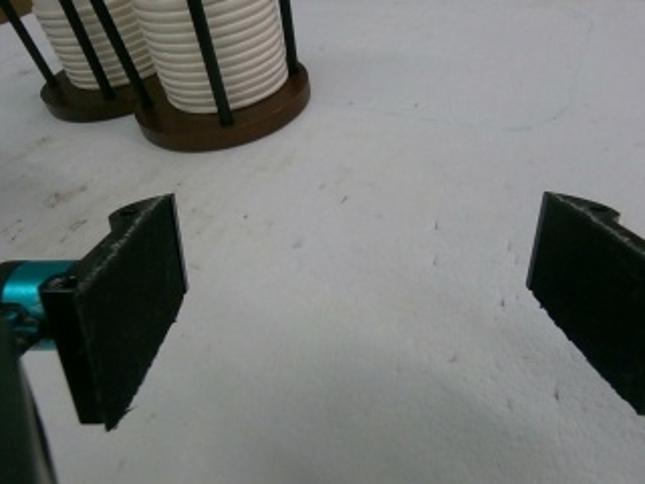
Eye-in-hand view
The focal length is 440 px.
distance pixel (194,243) to the holder at (216,122): 8 cm
front-most of pixel (5,119), pixel (134,182): pixel (134,182)
Euclidean pixel (5,119)–pixel (351,271): 29 cm
distance from camera to the holder at (216,122): 24 cm
